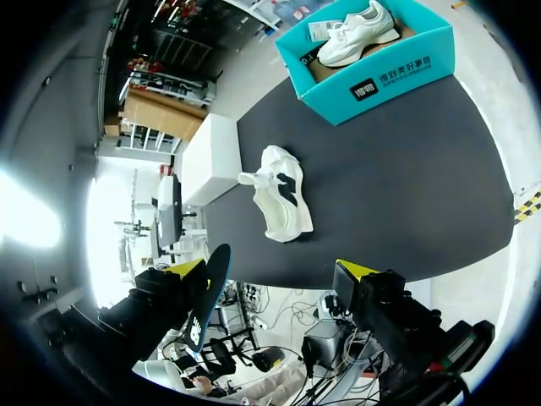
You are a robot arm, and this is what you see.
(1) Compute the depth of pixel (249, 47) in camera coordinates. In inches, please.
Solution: 88.7 inches
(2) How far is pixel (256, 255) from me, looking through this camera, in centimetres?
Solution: 62.3 centimetres
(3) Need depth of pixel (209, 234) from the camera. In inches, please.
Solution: 35.9 inches
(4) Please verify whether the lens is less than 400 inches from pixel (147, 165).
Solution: yep
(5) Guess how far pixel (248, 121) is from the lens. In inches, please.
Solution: 27.7 inches
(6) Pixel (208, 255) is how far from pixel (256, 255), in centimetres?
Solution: 234.6 centimetres
